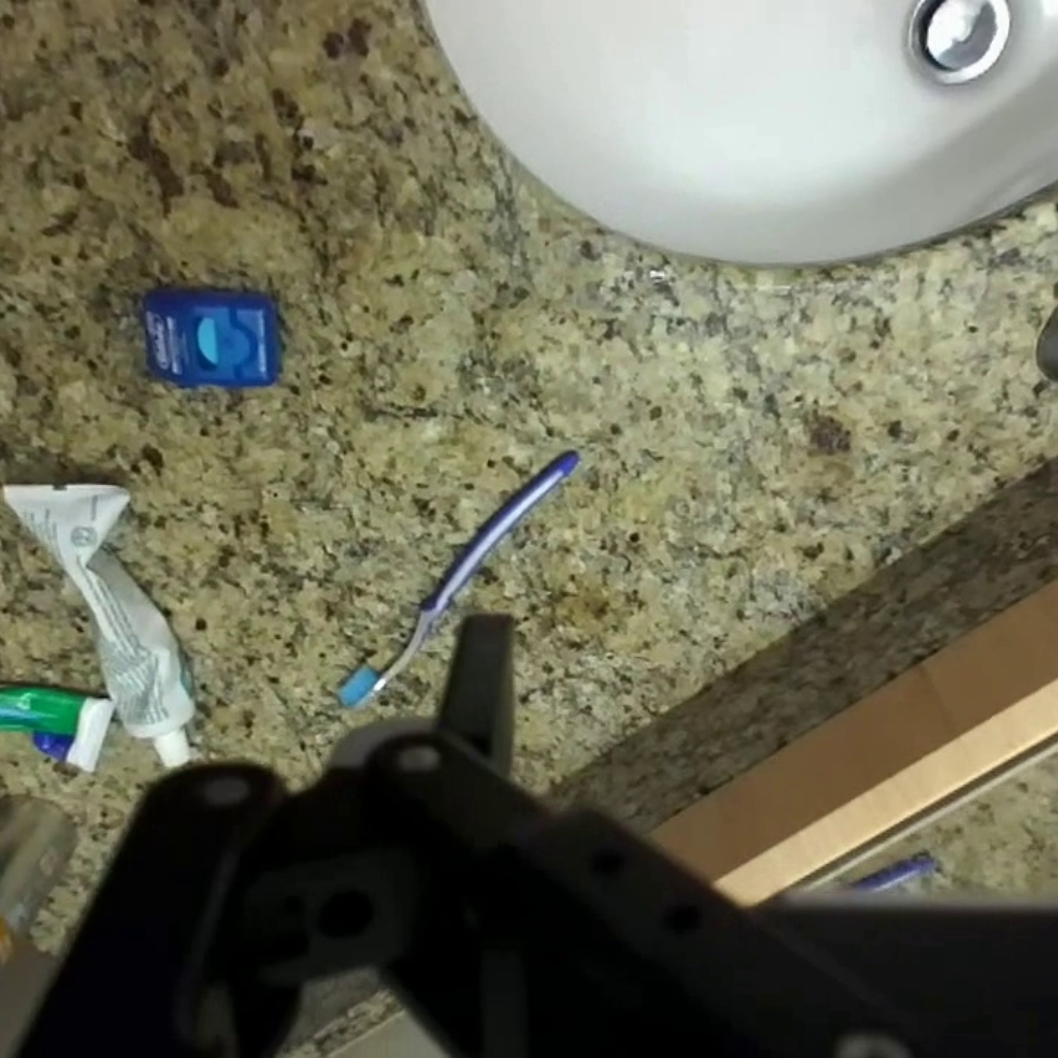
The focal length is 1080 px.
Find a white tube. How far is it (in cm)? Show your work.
Pixel: (69, 512)
Edge pixels: (61, 487), (185, 724)
Span in the image = √((185 − 61)² + (724 − 487)²) = 267 px
Actual span ≈ 13.8 cm
Depth = focal length × actual span ÷ span in the image = 1080 × 13.8 ÷ 267 = 55.8 cm
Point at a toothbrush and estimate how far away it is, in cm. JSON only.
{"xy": [363, 685], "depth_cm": 57.3}
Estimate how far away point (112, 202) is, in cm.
45.9
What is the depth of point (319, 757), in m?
0.594
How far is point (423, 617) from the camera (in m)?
0.554
